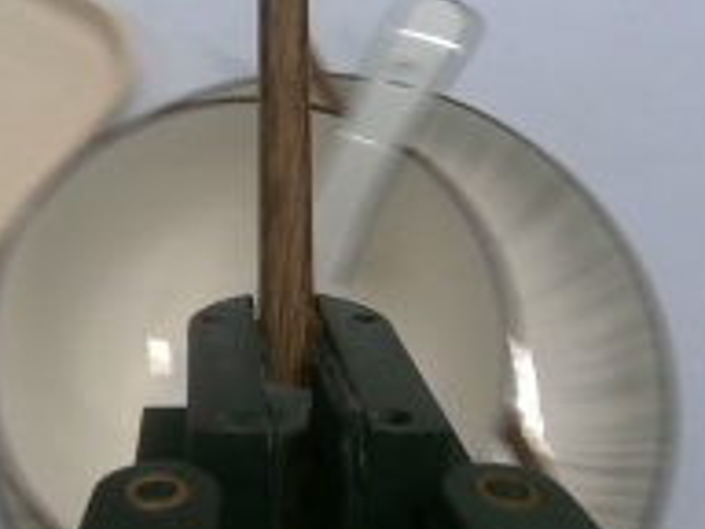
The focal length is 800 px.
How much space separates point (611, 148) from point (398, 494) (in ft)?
0.77

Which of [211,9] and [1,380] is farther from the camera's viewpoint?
[211,9]

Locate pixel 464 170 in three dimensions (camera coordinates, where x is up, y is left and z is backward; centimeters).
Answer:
(2.8, -3.3, -25.6)

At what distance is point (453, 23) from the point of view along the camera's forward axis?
189 millimetres

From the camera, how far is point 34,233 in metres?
0.17

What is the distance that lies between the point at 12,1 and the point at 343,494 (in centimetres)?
27.3

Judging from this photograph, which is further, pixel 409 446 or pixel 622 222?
pixel 622 222

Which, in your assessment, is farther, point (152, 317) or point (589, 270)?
point (589, 270)

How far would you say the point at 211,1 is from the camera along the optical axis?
30.1 cm

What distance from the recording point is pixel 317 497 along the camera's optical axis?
0.09m

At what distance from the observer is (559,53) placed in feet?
1.00

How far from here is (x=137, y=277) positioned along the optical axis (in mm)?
196

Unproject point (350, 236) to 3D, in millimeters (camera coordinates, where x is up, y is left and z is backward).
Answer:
(6, 1, -191)

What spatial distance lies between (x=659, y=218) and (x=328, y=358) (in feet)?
0.69

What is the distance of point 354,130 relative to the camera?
0.19 metres

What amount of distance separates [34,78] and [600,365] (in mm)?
209

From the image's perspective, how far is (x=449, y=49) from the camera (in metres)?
0.19

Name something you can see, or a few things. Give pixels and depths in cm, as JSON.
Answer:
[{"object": "bowl", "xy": [119, 295], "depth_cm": 19.2}, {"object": "white spoon", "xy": [383, 108], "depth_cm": 18.7}]
